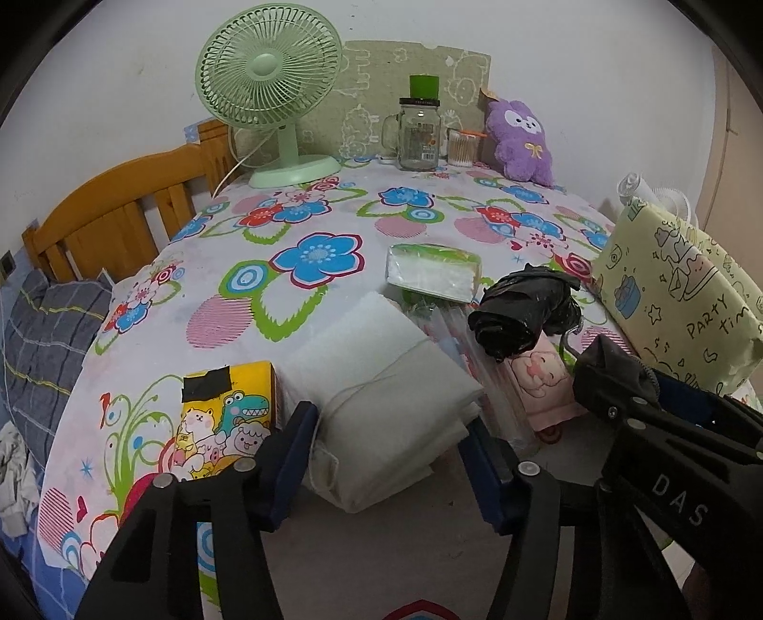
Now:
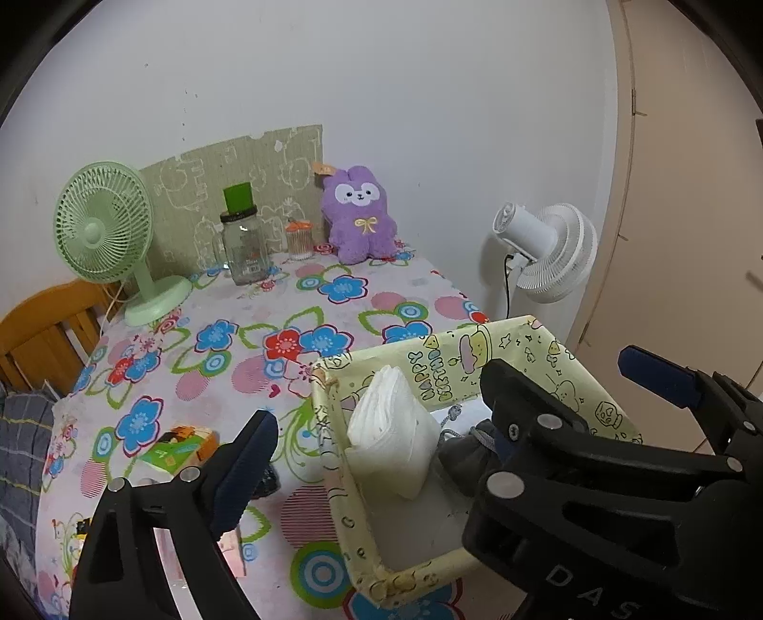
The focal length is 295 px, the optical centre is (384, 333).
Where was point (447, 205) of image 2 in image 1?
[579, 161]
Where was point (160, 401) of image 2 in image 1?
[353, 236]
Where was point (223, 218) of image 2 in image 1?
[403, 100]
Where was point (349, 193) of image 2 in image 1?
[518, 120]
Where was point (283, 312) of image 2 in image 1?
[478, 195]
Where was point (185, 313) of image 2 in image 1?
[346, 179]
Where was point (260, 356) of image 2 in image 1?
[478, 218]
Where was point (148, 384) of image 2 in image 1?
[321, 224]
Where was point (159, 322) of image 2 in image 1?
[308, 184]
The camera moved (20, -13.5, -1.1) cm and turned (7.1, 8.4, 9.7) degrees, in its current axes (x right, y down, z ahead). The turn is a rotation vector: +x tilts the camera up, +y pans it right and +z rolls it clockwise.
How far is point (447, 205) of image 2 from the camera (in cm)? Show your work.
Same point in image 1: (579, 161)
Lens distortion: too large to triangulate
Depth ~ 70.1 cm
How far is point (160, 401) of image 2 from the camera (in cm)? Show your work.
Same point in image 1: (353, 236)
Lens distortion: too large to triangulate
Depth ~ 28.3 cm
